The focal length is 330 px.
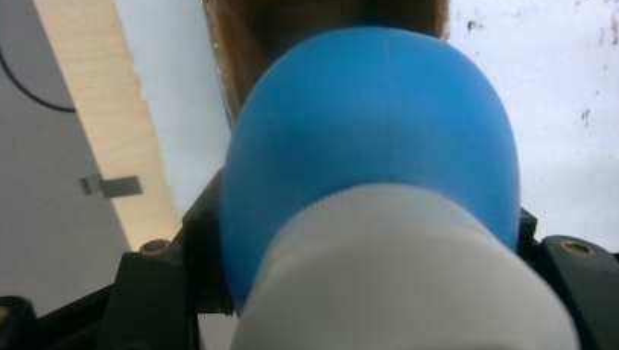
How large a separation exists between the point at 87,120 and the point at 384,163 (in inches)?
14.69

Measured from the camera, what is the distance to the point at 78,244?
1184 millimetres

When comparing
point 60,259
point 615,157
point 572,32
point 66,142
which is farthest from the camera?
point 60,259

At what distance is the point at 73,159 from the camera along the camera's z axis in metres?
1.07

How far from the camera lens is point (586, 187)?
33.6 centimetres

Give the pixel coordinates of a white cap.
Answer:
(399,271)

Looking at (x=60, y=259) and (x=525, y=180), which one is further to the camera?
(x=60, y=259)

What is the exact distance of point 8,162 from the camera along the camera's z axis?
3.549 ft

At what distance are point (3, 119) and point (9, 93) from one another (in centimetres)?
9.1

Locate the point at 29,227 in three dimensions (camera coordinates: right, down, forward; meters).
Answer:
(-0.993, 0.186, 1.166)

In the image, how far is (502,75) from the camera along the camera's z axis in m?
0.30

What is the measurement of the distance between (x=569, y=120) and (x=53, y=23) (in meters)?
0.50

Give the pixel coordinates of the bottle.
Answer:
[368,120]

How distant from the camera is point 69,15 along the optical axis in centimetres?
31.1

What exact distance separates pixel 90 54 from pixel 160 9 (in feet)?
0.29

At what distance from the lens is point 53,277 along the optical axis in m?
1.24

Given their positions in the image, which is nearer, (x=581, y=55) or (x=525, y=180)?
(x=581, y=55)

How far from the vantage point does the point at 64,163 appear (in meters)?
1.08

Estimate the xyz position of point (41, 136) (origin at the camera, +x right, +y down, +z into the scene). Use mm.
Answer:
(-856, -124, 1049)
